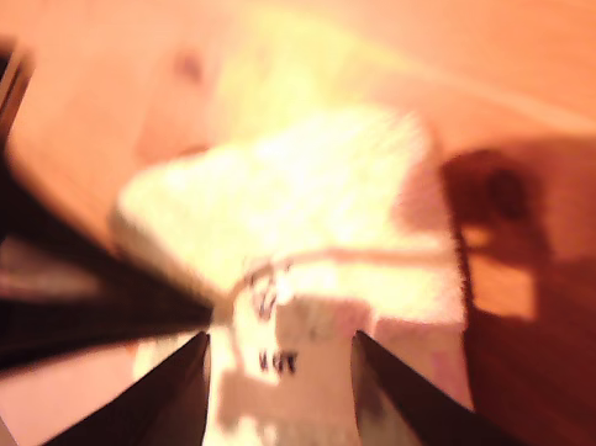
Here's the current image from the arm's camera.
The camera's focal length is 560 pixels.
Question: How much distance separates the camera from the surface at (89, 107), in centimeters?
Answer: roughly 31.6 centimeters

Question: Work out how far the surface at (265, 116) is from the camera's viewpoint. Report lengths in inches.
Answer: roughly 9.2 inches

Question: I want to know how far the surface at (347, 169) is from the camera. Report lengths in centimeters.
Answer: roughly 19.4 centimeters

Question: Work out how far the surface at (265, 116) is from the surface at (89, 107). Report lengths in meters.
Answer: roughly 0.135 meters

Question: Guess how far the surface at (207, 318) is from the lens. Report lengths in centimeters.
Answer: roughly 18.5 centimeters

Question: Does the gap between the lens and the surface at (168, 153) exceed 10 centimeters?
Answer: yes

